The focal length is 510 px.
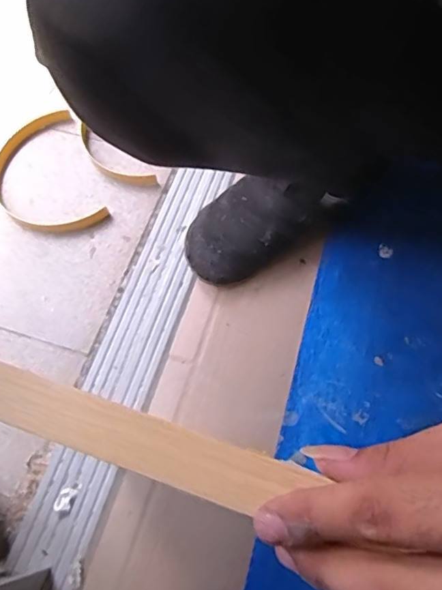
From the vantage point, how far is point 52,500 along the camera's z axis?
1.872 ft

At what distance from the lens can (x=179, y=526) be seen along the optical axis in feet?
1.759

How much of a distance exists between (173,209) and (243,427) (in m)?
0.293

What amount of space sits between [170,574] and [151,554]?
26 millimetres

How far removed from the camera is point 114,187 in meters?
0.715

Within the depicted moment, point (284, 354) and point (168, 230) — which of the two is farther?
point (168, 230)

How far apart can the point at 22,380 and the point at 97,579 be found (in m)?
0.384

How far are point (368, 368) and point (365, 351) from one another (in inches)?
0.75

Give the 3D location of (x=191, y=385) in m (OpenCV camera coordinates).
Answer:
(-0.032, 0.099, 0.585)

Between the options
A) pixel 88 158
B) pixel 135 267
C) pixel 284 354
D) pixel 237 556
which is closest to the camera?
pixel 237 556

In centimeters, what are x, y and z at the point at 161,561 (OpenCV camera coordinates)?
(-5.5, 25.3, 52.8)

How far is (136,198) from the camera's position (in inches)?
27.75

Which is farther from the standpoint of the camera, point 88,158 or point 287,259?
point 88,158

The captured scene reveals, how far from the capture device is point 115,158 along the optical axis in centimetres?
72.7

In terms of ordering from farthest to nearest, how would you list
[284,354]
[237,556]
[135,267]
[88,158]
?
[88,158], [135,267], [284,354], [237,556]

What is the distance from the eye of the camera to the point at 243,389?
0.581 meters

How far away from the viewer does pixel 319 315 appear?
1.947 ft

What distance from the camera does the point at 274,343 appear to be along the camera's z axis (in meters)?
0.594

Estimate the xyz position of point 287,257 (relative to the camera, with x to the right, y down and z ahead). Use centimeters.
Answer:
(8.2, -4.7, 61.8)

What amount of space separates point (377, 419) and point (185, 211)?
0.346 m

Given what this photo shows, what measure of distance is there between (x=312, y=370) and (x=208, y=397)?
4.68 inches

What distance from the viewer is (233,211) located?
60.0cm

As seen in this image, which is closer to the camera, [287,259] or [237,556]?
[237,556]
